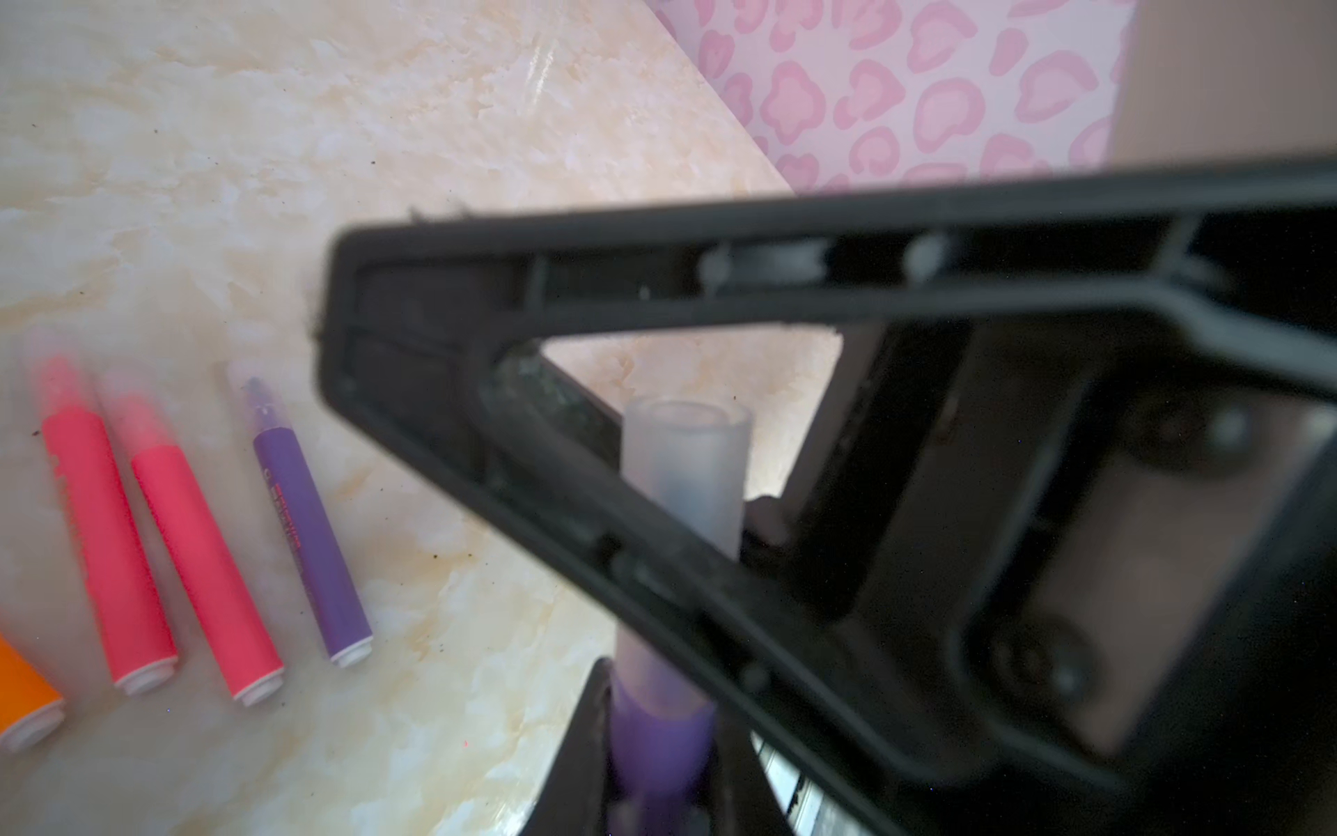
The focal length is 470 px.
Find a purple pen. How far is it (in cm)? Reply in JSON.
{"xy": [345, 631], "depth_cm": 18.8}
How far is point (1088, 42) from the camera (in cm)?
46.4
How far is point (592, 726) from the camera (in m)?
0.064
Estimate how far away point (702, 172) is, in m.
0.514
